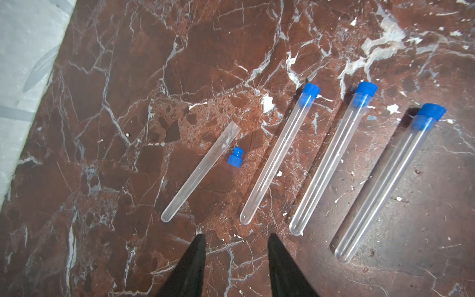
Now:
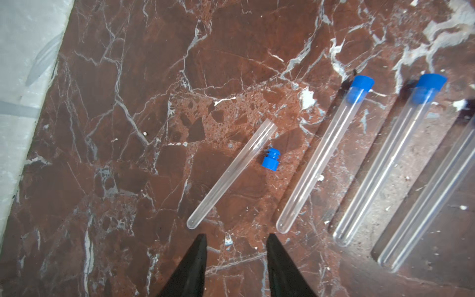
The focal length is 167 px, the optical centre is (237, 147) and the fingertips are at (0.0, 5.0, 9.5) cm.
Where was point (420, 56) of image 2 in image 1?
[359, 67]
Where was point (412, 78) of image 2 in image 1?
[354, 85]
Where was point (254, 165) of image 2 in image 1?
[222, 163]
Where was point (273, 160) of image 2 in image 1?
[237, 157]
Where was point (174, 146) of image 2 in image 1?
[152, 146]
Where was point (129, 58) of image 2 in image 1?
[116, 67]
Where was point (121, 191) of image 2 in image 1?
[104, 188]
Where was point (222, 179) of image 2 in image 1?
[193, 176]
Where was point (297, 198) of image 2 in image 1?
[257, 192]
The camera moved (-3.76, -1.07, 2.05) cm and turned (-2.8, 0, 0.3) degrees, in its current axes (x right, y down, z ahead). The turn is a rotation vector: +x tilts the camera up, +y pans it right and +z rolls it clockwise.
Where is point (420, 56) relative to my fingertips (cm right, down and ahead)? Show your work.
In image 1: (359, 67)
Lens distortion: small
Corrected for the turn = (359, 67) rotated by (2.8, 0, -0.3) degrees = (362, 56)
Disparity in x = 362 − 420 = -58 px
Pixels from centre = 362 − 237 = 125 px
Depth = (focal length × move right − pixels from centre × move ahead) / disparity = (167 × (-3.76) − 125 × 2.05) / (-58) = (-627.92 − 256.25) / (-58) = -884.17 / (-58) = 15.2 cm
Right of the camera ≈ 16.8 cm
Down from the camera ≈ -7.8 cm
Offset = (right, down, depth) − fingertips = (16.8, -7.8, 15.2) − (0.0, 5.0, 9.5) = (16.8, -12.8, 5.7) cm
Is that point where the fingertips would close? no
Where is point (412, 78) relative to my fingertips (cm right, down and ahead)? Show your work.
In image 1: (354, 85)
Lens distortion: small
Corrected for the turn = (354, 85) rotated by (2.8, 0, -0.3) degrees = (356, 75)
Disparity in x = 356 − 412 = -56 px
Pixels from centre = 356 − 237 = 119 px
Depth = (focal length × move right − pixels from centre × move ahead) / disparity = (167 × (-3.76) − 119 × 2.05) / (-56) = (-627.92 − 243.95) / (-56) = -871.87 / (-56) = 15.6 cm
Right of the camera ≈ 16.5 cm
Down from the camera ≈ -6.1 cm
Offset = (right, down, depth) − fingertips = (16.5, -6.1, 15.6) − (0.0, 5.0, 9.5) = (16.5, -11.1, 6.1) cm
Is that point where the fingertips would close? no
